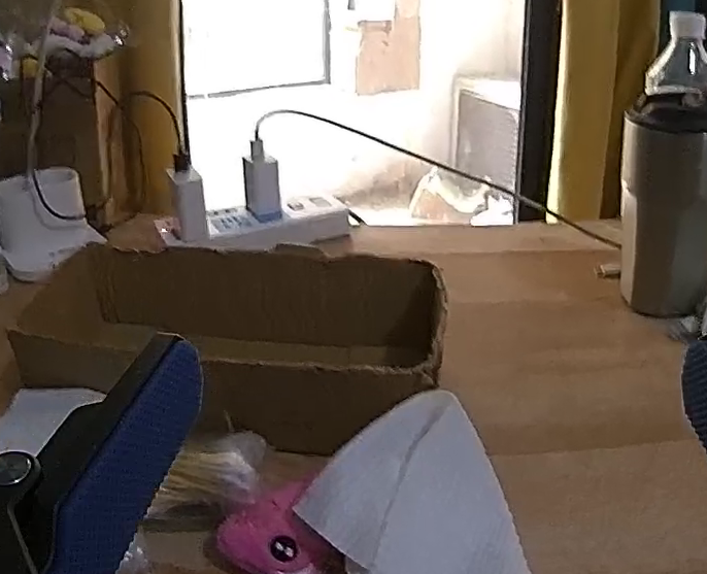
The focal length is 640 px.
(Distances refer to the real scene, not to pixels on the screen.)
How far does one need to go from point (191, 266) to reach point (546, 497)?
280 mm

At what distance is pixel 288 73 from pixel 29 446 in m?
1.971

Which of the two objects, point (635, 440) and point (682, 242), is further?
point (682, 242)

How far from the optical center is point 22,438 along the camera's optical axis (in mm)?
312

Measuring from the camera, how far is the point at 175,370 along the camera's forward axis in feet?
0.359

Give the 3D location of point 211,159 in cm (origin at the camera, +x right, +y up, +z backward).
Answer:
(-49.9, 42.9, -215.1)

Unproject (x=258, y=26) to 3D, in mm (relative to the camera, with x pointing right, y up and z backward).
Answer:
(-343, 870, -2021)

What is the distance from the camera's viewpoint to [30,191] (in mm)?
553

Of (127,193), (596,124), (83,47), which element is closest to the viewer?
(83,47)

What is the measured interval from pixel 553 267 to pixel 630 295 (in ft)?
0.311

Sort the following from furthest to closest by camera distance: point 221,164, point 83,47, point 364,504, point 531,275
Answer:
1. point 221,164
2. point 83,47
3. point 531,275
4. point 364,504

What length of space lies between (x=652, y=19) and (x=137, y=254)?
1.004 meters

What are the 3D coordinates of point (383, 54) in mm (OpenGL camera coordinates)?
(91, 758, -1981)

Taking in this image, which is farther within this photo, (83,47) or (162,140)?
(162,140)

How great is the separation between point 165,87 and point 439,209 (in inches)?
70.82

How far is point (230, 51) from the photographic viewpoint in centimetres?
205.9

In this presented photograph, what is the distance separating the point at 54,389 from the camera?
36.4 centimetres

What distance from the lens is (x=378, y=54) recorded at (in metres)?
1.984

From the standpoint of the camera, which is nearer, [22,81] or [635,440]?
[635,440]

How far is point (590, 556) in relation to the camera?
27.4 cm

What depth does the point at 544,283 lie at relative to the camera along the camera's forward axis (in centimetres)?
52.8

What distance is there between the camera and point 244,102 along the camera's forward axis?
2.140 metres

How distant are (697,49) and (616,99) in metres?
0.630
